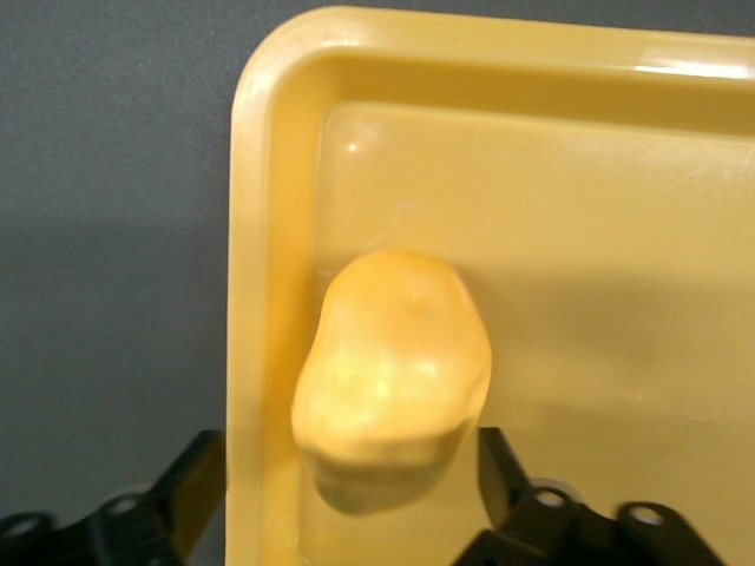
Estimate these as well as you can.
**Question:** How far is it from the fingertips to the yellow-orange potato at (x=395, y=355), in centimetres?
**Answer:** Approx. 4.6cm.

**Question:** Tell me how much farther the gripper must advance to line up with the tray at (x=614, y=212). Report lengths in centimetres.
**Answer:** Approx. 2.3cm.

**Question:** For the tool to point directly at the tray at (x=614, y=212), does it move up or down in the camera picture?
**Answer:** Up.

